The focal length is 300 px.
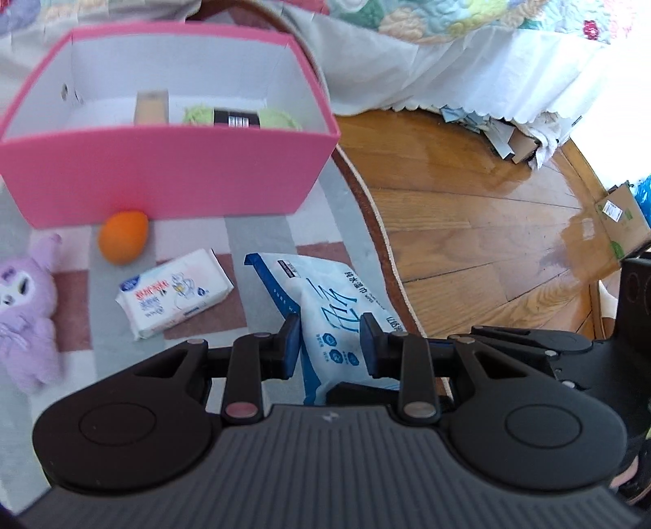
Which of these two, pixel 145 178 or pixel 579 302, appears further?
pixel 579 302

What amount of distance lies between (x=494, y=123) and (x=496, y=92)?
0.242 meters

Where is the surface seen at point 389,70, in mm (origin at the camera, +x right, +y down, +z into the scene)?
(91, -274, 395)

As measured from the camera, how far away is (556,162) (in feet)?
4.090

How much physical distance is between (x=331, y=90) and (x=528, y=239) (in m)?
0.504

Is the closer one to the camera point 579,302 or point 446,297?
point 446,297

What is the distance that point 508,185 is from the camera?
65.1cm

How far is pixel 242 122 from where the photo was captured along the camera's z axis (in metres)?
0.249

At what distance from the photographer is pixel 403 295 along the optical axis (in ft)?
1.075

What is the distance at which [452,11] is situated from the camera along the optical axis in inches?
11.77

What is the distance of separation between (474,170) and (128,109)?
643 mm

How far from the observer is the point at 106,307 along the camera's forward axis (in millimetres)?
195

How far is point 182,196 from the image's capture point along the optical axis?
0.768 feet

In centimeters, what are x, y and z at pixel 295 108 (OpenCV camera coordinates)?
(-3.7, -15.6, 30.6)

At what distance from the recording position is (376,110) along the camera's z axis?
531 millimetres

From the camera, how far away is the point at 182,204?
0.799 feet

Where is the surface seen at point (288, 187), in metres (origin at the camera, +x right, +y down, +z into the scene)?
(-0.037, -0.059, 0.274)

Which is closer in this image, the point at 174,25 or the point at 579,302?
the point at 174,25

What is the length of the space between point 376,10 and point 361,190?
0.254 metres

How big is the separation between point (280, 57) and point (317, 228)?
0.762 ft

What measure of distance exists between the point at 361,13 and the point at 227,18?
194 mm

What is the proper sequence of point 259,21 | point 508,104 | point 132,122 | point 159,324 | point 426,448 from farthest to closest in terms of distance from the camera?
point 508,104
point 259,21
point 132,122
point 159,324
point 426,448

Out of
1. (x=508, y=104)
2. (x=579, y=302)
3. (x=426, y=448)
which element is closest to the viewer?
(x=426, y=448)
